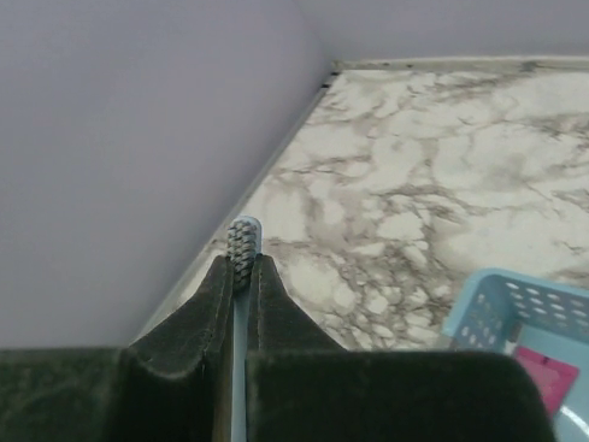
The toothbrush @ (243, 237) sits 0.137 metres from the camera.
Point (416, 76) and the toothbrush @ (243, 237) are 0.630 metres apart.
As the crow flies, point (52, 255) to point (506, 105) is 0.614 metres.
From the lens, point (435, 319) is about 0.470 metres away.
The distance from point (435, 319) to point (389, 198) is 0.173 metres.
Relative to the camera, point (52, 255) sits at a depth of 0.623 metres.
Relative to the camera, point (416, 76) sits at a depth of 0.696 metres.
